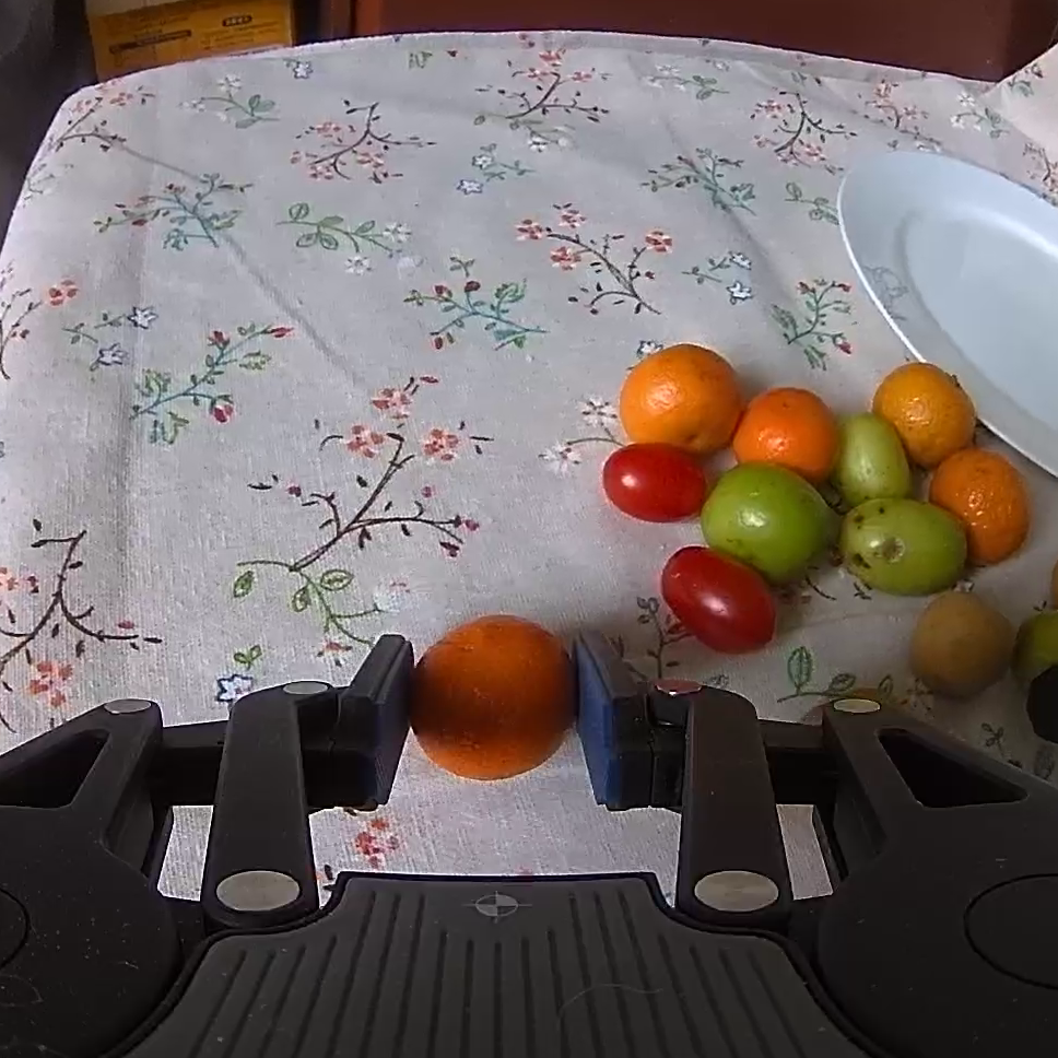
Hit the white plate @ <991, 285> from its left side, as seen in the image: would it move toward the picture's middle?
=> No
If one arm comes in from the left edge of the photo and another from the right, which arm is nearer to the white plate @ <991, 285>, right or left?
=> Right
